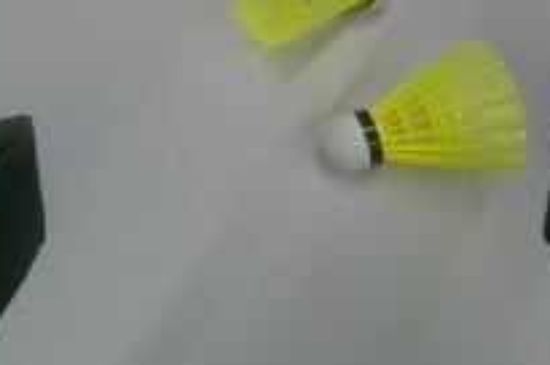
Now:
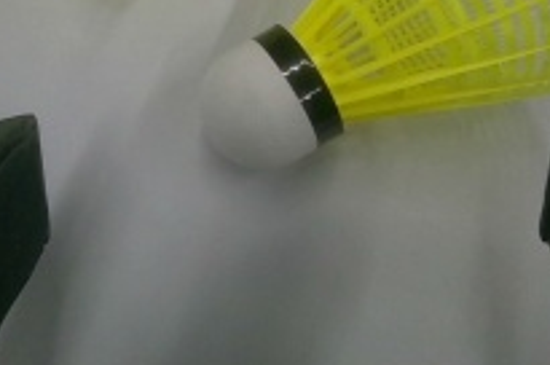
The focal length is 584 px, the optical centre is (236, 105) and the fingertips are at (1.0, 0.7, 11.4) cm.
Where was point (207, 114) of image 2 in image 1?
[324, 140]
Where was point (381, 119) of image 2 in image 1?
[402, 163]
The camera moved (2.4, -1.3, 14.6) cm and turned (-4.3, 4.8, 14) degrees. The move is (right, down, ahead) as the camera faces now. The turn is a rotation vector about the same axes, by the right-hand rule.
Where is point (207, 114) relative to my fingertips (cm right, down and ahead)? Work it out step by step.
Match in image 1: (324, 140)
Lens distortion: small
With the camera's turn undone = (324, 140) rotated by (4.3, -4.8, -14) degrees = (275, 80)
Parallax in x = 275 - 207 = 68 px
Pixels from centre = 275 - 236 = 39 px
Depth = (focal length * move right - pixels from centre * move ahead) / parallax = (584 * 2.4 - 39 * 14.6) / 68 = (1401.6 - 569.4) / 68 = 832.2 / 68 = 12.2 cm
Right of the camera = (x - centre x) * depth / focal length = (207 - 236) * 12.2 / 584 = -0.6 cm
Down from the camera = (y - centre y) * depth / focal length = (114 - 105) * 12.2 / 584 = 0.2 cm
From the fingertips = (right, down, depth) - fingertips = (-0.6, 0.2, 12.2) - (1.0, 0.7, 11.4) = (-1.6, -0.5, 0.8) cm
Between the fingers? maybe
